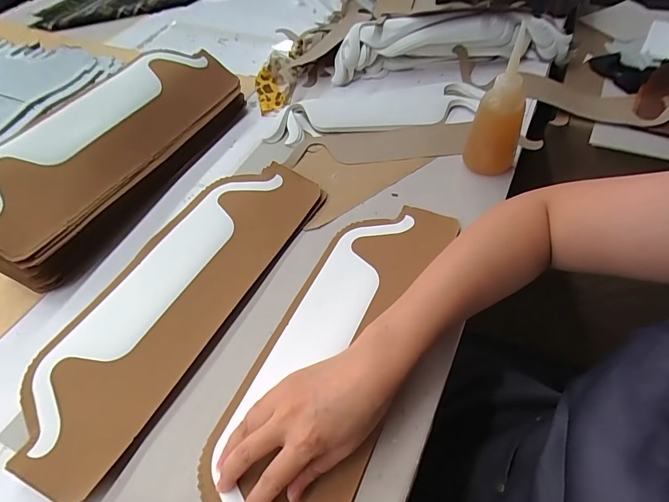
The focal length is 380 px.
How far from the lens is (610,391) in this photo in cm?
27.5

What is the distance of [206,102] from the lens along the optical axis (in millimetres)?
613

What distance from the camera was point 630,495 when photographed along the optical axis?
22.8 centimetres

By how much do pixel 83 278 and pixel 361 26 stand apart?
0.609 metres

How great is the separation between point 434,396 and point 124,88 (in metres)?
0.564

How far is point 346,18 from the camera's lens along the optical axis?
851 millimetres

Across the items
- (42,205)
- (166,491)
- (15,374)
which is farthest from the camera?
(42,205)

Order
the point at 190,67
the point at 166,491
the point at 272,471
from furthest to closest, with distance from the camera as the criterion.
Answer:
the point at 190,67, the point at 166,491, the point at 272,471

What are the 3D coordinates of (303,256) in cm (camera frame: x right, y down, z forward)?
(-3.8, 0.8, 46.1)

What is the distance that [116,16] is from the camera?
0.871 m

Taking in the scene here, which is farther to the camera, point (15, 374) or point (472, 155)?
point (472, 155)

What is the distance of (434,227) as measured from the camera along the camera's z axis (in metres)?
0.477

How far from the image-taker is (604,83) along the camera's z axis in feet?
2.280

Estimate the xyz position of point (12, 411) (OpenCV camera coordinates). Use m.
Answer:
(-0.314, 0.157, 0.363)

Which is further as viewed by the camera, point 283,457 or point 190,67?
point 190,67

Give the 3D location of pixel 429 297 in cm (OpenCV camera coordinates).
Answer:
(8.3, 4.2, 33.6)

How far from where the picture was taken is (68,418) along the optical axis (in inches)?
13.44

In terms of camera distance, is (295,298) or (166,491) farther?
(295,298)

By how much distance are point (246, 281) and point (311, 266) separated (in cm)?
8.0

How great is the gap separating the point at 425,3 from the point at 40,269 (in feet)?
3.459

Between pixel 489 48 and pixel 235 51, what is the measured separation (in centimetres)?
48.8

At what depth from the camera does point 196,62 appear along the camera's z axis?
597 mm

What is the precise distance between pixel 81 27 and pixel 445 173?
0.826 metres
